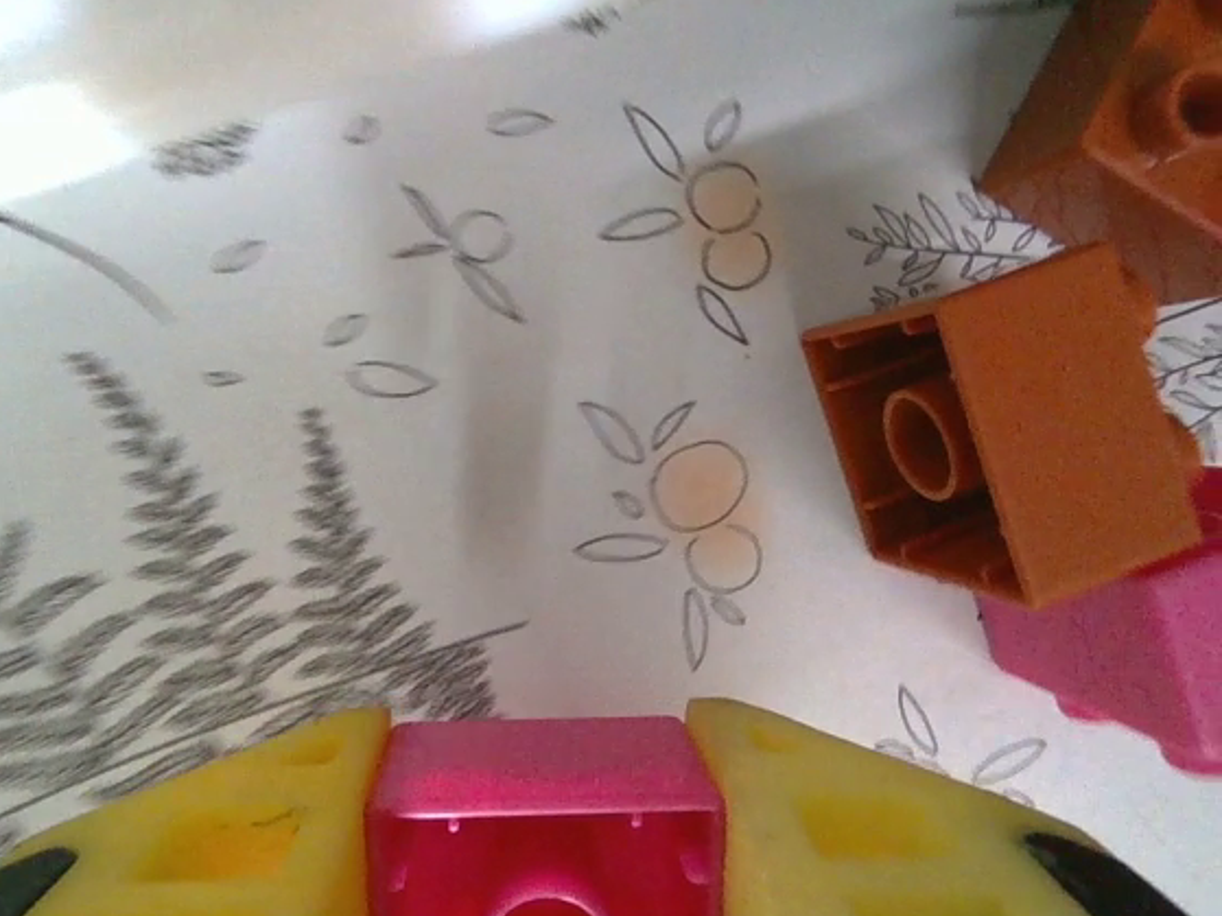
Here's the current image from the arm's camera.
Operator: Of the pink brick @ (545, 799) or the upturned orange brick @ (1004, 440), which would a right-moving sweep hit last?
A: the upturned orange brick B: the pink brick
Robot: A
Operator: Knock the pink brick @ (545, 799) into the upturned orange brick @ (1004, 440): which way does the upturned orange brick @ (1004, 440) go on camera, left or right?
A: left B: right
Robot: B
